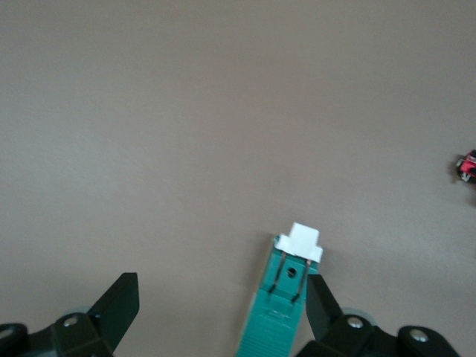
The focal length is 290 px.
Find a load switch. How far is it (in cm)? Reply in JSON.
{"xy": [286, 309], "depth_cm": 25.4}
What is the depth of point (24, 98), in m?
0.351
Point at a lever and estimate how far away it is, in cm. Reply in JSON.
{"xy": [305, 241], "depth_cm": 24.8}
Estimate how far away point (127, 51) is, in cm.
36.6
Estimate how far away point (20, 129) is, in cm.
34.0
